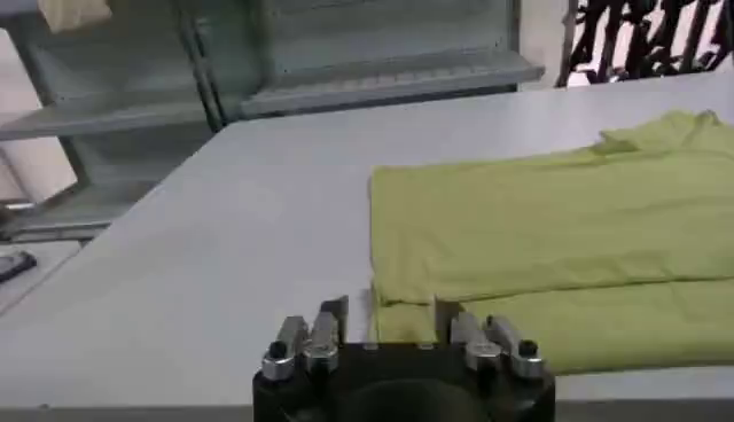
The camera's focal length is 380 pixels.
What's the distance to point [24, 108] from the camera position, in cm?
184.8 centimetres.
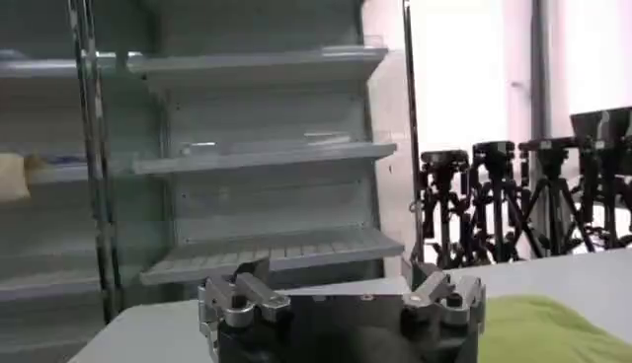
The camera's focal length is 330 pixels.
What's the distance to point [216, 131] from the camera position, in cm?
145.1 centimetres.
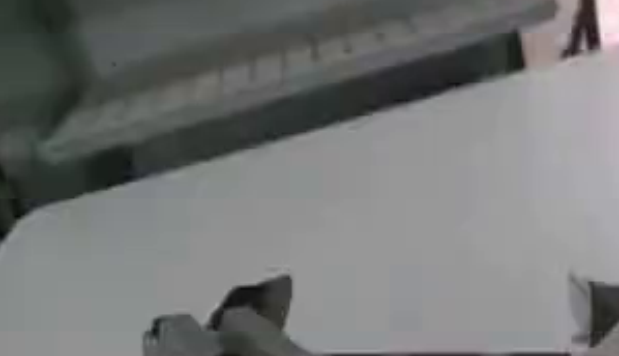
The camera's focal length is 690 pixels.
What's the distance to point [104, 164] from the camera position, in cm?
151.7 centimetres.
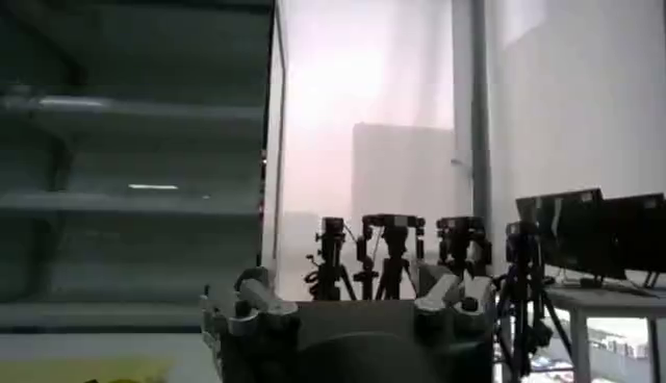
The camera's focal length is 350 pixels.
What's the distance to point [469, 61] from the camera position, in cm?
197.8 centimetres.
